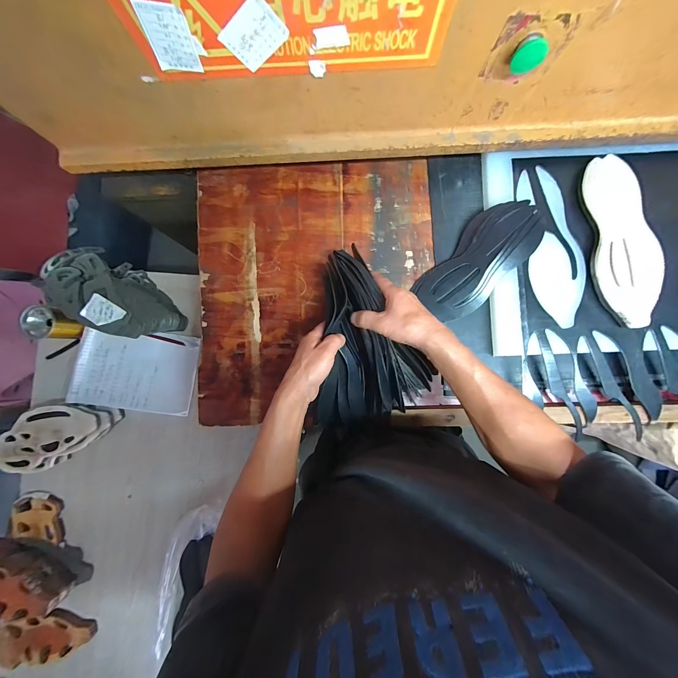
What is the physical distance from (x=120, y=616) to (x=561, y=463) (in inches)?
39.47

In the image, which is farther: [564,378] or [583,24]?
[564,378]

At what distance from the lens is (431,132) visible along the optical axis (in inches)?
18.73

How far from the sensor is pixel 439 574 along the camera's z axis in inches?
9.13

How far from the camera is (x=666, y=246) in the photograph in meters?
0.489

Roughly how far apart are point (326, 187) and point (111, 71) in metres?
0.336

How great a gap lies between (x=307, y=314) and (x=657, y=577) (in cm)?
50.4

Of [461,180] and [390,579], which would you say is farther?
[461,180]

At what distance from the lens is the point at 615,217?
490mm

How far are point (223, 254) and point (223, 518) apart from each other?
454mm

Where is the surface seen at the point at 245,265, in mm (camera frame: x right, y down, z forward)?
(-186, -146, 567)

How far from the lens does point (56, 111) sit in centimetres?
41.3

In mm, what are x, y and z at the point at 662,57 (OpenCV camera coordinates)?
(419, -366, 370)

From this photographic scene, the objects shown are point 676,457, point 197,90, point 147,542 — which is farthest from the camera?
point 676,457

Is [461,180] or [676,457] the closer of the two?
[461,180]

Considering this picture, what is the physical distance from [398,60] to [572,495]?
54.1 cm

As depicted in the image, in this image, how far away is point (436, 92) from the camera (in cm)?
40.7

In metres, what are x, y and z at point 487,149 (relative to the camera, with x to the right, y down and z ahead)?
(0.254, -0.323, 0.488)

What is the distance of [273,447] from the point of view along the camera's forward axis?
15.10 inches

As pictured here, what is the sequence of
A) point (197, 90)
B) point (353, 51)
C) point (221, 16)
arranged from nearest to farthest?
point (221, 16) → point (353, 51) → point (197, 90)

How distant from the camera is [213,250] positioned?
1.866ft

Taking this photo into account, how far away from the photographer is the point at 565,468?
303 mm

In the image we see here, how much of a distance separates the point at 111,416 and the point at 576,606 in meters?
0.849
